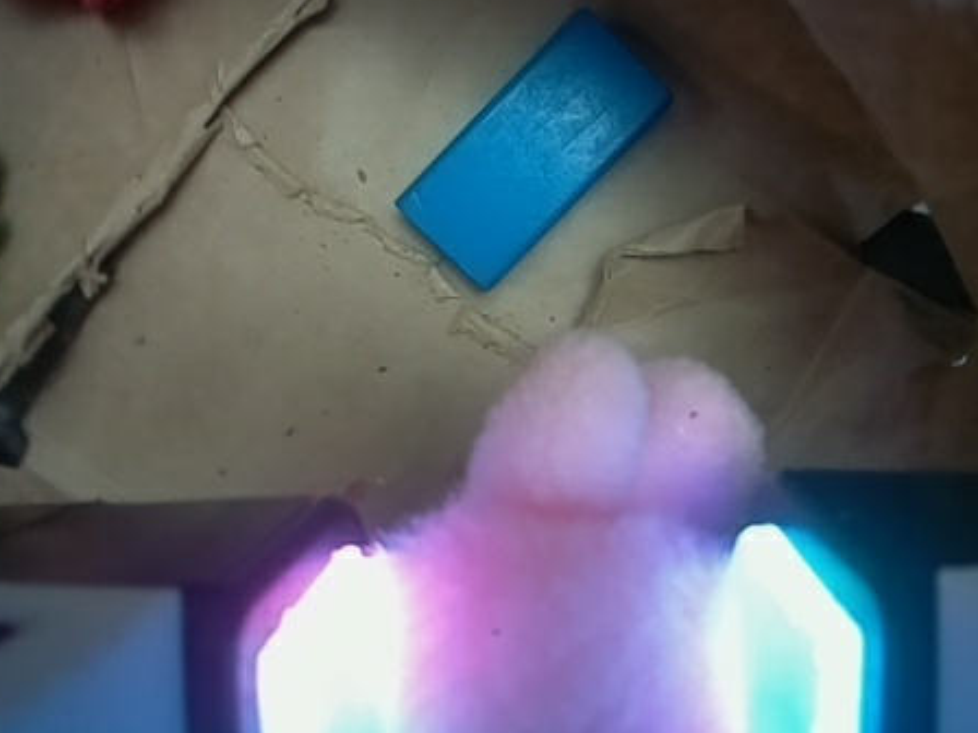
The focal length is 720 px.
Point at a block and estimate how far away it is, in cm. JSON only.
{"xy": [533, 147], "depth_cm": 17.8}
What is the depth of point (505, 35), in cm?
18.7
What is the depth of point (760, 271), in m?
0.18
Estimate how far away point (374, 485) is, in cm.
18.9
